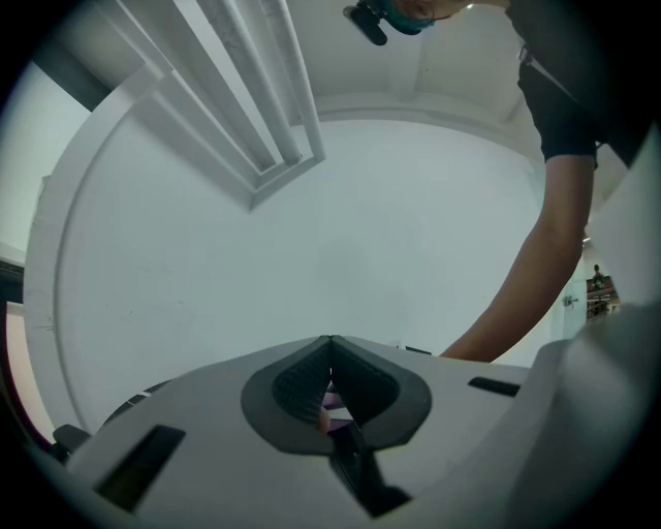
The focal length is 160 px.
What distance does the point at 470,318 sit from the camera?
2.092 feet

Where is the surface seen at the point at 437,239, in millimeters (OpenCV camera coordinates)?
(576, -128, 734)

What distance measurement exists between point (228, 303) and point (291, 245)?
54.9cm

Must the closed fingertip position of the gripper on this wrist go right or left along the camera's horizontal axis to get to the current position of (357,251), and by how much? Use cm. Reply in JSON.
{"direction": "right", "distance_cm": 14.0}

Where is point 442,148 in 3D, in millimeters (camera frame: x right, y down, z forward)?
(800, -816, 811)

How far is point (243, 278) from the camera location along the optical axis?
0.907 meters

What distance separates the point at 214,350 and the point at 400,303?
1.070 m

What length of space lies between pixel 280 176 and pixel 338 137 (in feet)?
1.686

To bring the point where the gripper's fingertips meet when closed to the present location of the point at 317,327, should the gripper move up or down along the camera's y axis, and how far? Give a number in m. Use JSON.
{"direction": "down", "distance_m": 0.284}

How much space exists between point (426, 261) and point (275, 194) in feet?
3.306

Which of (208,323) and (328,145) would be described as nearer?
(208,323)

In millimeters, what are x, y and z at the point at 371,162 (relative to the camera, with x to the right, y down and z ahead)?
(266, -642, 878)

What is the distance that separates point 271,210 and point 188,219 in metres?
0.502

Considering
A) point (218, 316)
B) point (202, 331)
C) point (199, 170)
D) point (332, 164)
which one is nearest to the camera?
point (199, 170)

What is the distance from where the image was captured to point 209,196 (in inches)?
25.42

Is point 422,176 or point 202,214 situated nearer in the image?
point 202,214

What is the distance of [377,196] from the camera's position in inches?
32.82

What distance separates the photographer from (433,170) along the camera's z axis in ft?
2.605

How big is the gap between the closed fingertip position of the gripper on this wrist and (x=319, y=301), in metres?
0.714

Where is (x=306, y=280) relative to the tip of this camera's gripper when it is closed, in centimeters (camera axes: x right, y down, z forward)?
(-13.5, 4.2, 72.7)

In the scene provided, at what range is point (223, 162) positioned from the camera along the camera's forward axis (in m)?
0.678

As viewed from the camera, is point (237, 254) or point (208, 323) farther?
point (237, 254)

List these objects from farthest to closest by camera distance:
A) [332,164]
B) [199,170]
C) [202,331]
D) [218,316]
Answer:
[332,164] > [218,316] > [202,331] > [199,170]

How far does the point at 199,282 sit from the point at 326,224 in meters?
0.746

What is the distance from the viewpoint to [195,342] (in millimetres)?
593

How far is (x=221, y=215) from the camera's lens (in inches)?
29.89

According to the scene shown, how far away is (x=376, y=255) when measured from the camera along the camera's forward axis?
786 millimetres
